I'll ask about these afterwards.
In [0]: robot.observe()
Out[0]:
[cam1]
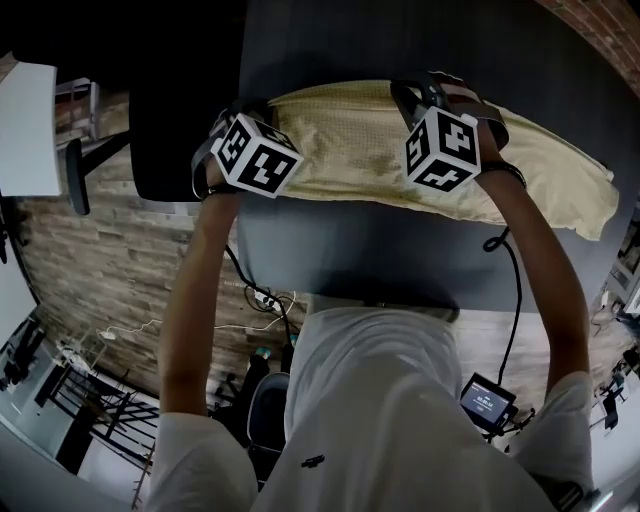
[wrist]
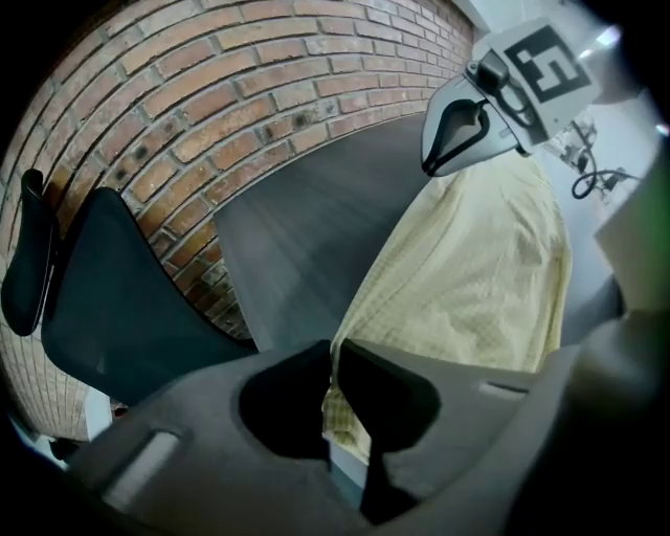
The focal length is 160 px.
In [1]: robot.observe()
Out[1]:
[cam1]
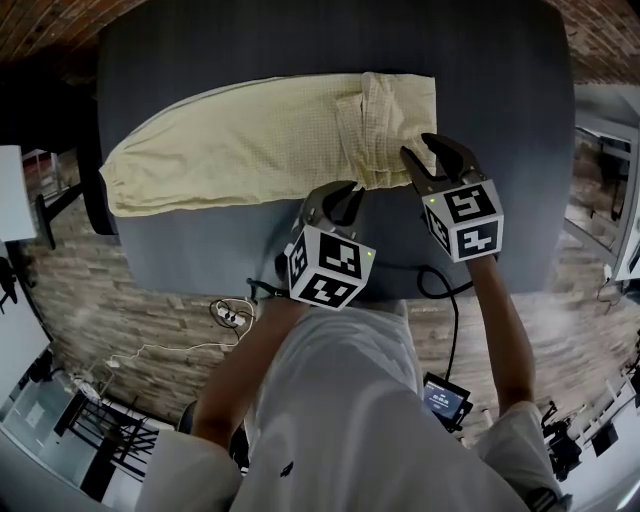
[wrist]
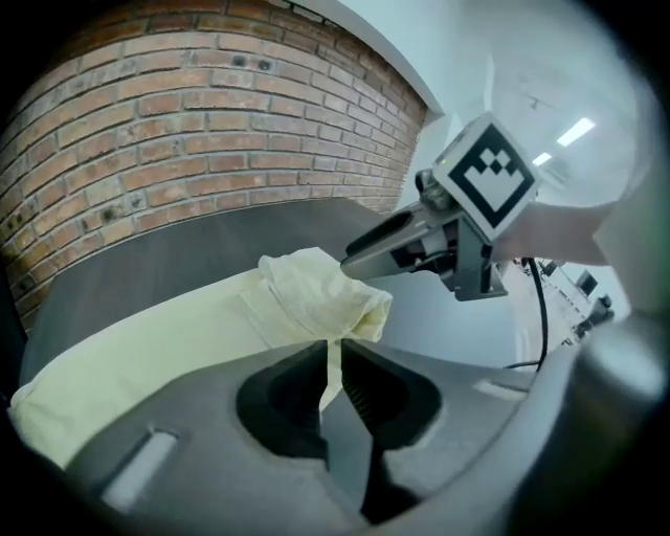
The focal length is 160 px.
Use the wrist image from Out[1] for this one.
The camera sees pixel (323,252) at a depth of 0.339m.
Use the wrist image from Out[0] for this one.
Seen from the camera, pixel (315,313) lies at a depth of 0.150m.
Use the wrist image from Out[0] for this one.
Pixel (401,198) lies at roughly 0.210m from the camera.
